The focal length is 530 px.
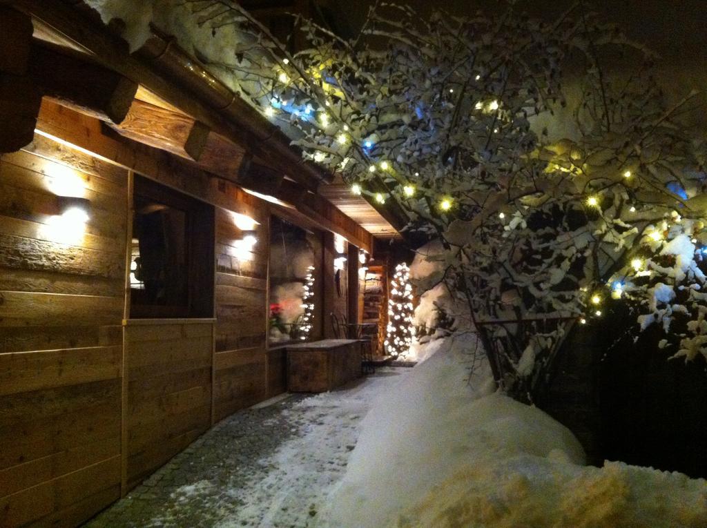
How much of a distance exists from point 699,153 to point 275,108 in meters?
4.75

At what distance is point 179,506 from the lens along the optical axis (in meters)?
5.04

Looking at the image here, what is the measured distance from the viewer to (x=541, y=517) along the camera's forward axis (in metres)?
2.98

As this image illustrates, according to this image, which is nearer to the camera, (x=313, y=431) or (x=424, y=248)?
(x=313, y=431)

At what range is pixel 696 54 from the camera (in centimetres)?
725

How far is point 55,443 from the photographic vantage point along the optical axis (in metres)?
4.50

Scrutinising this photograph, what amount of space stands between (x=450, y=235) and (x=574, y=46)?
2638 millimetres

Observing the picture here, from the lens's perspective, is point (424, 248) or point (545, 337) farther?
point (424, 248)

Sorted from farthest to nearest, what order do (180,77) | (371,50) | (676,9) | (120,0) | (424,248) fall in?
(424,248) > (676,9) > (371,50) > (180,77) > (120,0)

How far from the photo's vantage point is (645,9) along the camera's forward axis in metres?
7.27

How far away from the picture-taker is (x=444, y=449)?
464cm

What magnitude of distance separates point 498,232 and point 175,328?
157 inches

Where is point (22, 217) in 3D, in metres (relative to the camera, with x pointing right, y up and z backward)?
(-2.73, 0.38, -4.34)

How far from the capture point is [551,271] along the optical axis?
534 centimetres

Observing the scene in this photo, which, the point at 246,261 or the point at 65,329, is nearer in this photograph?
the point at 65,329

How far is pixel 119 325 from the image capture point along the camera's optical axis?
5.33 metres

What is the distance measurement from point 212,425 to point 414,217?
3.95 metres

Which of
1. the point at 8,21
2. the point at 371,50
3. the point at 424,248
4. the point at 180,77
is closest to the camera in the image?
the point at 8,21

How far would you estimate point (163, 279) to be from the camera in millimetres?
6820

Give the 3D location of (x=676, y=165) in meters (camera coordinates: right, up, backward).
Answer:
(3.48, 1.06, -5.67)

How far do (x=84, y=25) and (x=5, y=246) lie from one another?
1.83 meters

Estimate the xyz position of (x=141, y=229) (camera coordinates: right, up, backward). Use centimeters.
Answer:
(-258, 42, -641)

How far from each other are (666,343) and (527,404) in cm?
167
